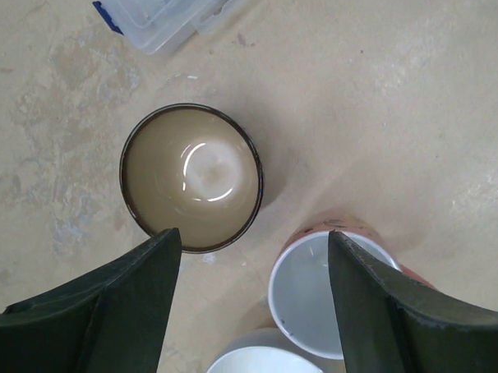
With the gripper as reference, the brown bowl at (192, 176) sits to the left.
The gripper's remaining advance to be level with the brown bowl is 130 millimeters.
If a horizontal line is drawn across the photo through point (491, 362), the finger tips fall above it.
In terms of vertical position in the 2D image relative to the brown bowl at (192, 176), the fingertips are further down.
